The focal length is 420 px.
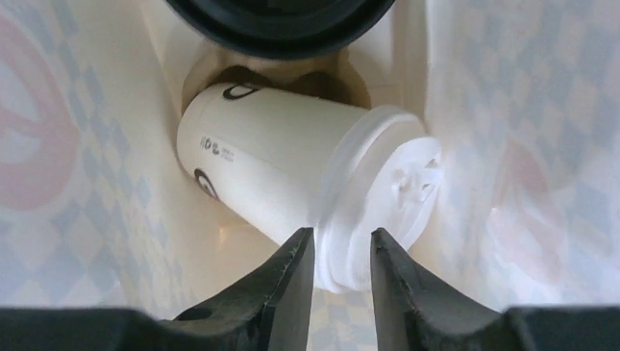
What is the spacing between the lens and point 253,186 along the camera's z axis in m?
0.20

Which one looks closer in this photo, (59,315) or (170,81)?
(59,315)

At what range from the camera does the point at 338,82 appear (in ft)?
0.90

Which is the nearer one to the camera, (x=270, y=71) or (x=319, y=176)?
(x=319, y=176)

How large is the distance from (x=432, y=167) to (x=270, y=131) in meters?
0.08

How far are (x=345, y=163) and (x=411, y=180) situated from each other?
38 mm

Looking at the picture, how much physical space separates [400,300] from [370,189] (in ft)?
0.29

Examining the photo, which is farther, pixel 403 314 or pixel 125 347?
pixel 403 314

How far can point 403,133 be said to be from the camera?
0.579ft

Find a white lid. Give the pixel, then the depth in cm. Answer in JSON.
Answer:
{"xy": [384, 186], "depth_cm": 17.5}

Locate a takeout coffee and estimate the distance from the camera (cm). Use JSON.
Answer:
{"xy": [268, 157], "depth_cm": 19.6}

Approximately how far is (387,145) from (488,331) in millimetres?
139

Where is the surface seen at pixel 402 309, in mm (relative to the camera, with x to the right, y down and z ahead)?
(18, 25, 77)

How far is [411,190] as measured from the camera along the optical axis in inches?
7.46

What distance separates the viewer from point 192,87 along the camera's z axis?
274mm

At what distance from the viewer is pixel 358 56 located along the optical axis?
0.27 metres

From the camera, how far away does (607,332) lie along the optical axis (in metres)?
0.03

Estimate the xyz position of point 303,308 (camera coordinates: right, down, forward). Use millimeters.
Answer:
(-2, 37, 114)

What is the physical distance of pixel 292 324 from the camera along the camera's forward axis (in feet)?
0.31
